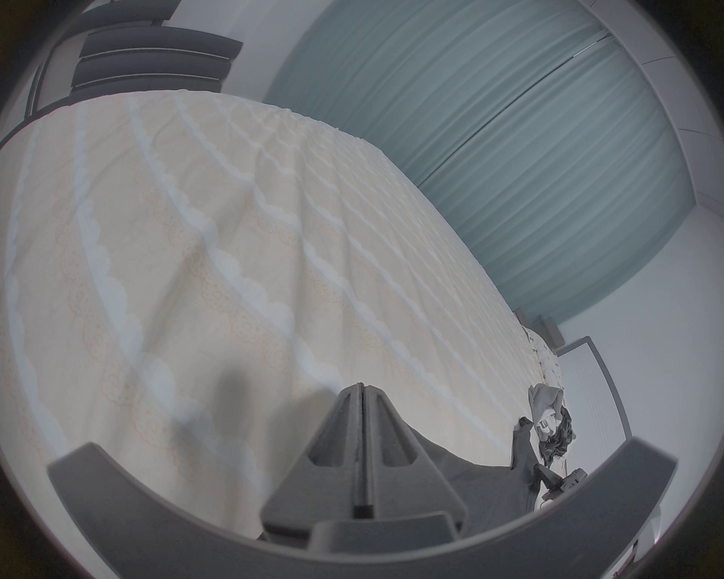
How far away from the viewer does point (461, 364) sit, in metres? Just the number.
0.269
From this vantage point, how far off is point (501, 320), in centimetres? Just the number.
68.0
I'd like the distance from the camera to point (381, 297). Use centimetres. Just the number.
22.4
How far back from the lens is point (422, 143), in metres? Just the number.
1.122
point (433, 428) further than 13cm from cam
yes
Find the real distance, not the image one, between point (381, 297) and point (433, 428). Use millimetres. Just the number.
152
